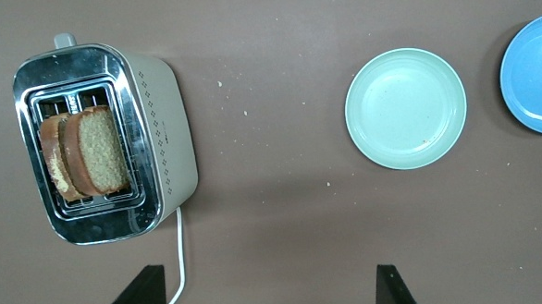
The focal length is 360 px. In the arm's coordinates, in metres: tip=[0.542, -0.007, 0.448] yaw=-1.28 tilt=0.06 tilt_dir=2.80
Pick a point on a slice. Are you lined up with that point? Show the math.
Slice: pixel (97, 165)
Where the gripper would land: (298, 136)
Gap right in the picture ≈ -0.231 m
Gap up in the picture ≈ -0.003 m
Picture right, in the arm's axes = (cos(yaw), sin(yaw)) = (cos(-1.28), sin(-1.28)) = (0.287, -0.958)
Picture up, in the arm's axes = (-sin(yaw), cos(yaw)) = (0.958, 0.287)
Move = gap right × picture right + gap up × picture up = -0.231 × (0.287, -0.958) + (-0.003) × (0.958, 0.287) = (-0.069, 0.220) m
Goal = tip + move = (0.542, -0.007) + (-0.069, 0.220) = (0.473, 0.213) m
Distance to move = √((-0.069)² + 0.220²) = 0.231 m
Lined up (within 0.02 m)? 0.231 ≥ 0.02, so no
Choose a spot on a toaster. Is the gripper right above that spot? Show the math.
Toaster: pixel (72, 78)
Where the gripper would land: (298, 136)
Gap right in the picture ≈ -0.267 m
Gap up in the picture ≈ 0.101 m
Picture right, in the arm's axes = (cos(yaw), sin(yaw)) = (cos(-1.28), sin(-1.28)) = (0.287, -0.958)
Picture up, in the arm's axes = (-sin(yaw), cos(yaw)) = (0.958, 0.287)
Move = gap right × picture right + gap up × picture up = -0.267 × (0.287, -0.958) + 0.101 × (0.958, 0.287) = (0.020, 0.285) m
Goal = tip + move = (0.542, -0.007) + (0.020, 0.285) = (0.562, 0.278) m
Distance to move = √(0.020² + 0.285²) = 0.286 m
Lined up (within 0.02 m)? 0.286 ≥ 0.02, so no
